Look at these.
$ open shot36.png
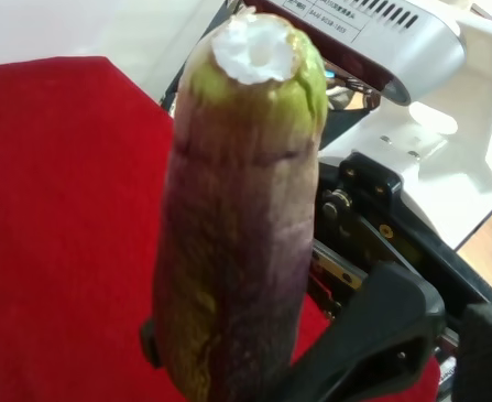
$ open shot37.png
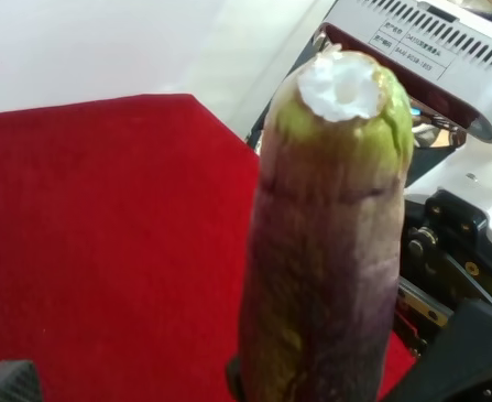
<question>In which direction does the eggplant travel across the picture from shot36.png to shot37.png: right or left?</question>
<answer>Right.</answer>
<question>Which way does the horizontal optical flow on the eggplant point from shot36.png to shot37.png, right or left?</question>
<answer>Right.</answer>
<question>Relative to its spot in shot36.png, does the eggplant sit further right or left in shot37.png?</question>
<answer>Right.</answer>
